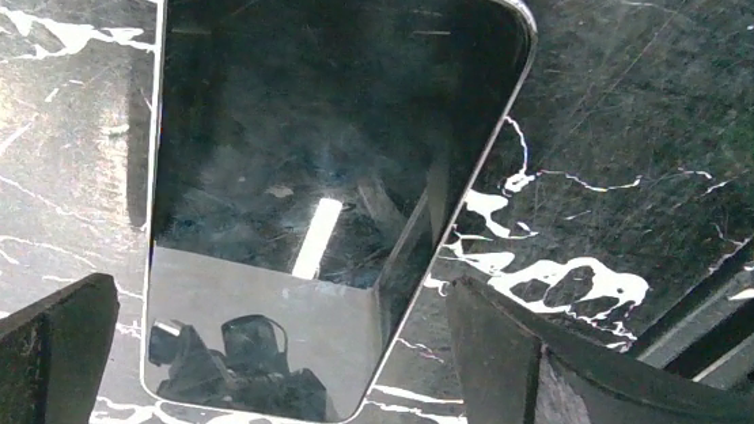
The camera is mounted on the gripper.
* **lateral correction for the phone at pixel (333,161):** right
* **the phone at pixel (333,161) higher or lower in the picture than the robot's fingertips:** higher
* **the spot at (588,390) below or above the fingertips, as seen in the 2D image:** below
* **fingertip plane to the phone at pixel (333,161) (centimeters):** 1.1
